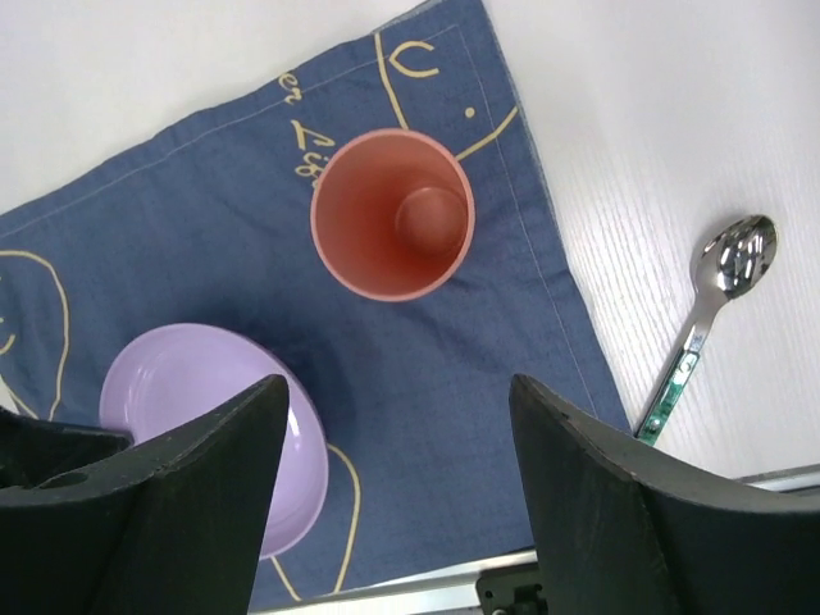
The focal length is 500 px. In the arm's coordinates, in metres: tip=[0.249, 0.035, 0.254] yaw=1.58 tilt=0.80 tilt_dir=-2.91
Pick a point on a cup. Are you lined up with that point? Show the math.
Cup: pixel (391, 208)
Going straight down, the gripper lands at: (472, 309)
Error right in the picture ≈ -0.059 m
Error up in the picture ≈ 0.076 m
Picture right, in the arm's axes = (cos(yaw), sin(yaw)) = (cos(1.58), sin(1.58)) = (-0.009, 1.000)
Picture up, in the arm's axes = (-sin(yaw), cos(yaw)) = (-1.000, -0.009)
Move = error right × picture right + error up × picture up = -0.059 × (-0.009, 1.000) + 0.076 × (-1.000, -0.009) = (-0.075, -0.060) m
New position = tip + move = (0.249, 0.035) + (-0.075, -0.060) = (0.174, -0.025) m
Distance to move = √((-0.075)² + (-0.060)²) = 0.096 m
Lined up (within 0.02 m)? 0.096 ≥ 0.02, so no
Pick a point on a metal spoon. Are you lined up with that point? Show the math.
Metal spoon: pixel (736, 259)
Going straight down, the gripper lands at: (472, 309)
Error right in the picture ≈ 0.170 m
Error up in the picture ≈ 0.038 m
Picture right, in the arm's axes = (cos(yaw), sin(yaw)) = (cos(1.58), sin(1.58)) = (-0.009, 1.000)
Picture up, in the arm's axes = (-sin(yaw), cos(yaw)) = (-1.000, -0.009)
Move = error right × picture right + error up × picture up = 0.170 × (-0.009, 1.000) + 0.038 × (-1.000, -0.009) = (-0.040, 0.170) m
New position = tip + move = (0.249, 0.035) + (-0.040, 0.170) = (0.209, 0.205) m
Distance to move = √((-0.040)² + 0.170²) = 0.175 m
Lined up (within 0.02 m)? 0.175 ≥ 0.02, so no
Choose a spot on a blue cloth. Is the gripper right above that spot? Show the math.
Blue cloth: pixel (186, 229)
Going straight down, the gripper lands at: (472, 309)
Error right in the picture ≈ -0.242 m
Error up in the picture ≈ 0.062 m
Picture right, in the arm's axes = (cos(yaw), sin(yaw)) = (cos(1.58), sin(1.58)) = (-0.009, 1.000)
Picture up, in the arm's axes = (-sin(yaw), cos(yaw)) = (-1.000, -0.009)
Move = error right × picture right + error up × picture up = -0.242 × (-0.009, 1.000) + 0.062 × (-1.000, -0.009) = (-0.060, -0.243) m
New position = tip + move = (0.249, 0.035) + (-0.060, -0.243) = (0.189, -0.208) m
Distance to move = √((-0.060)² + (-0.243)²) = 0.250 m
Lined up (within 0.02 m)? 0.250 ≥ 0.02, so no
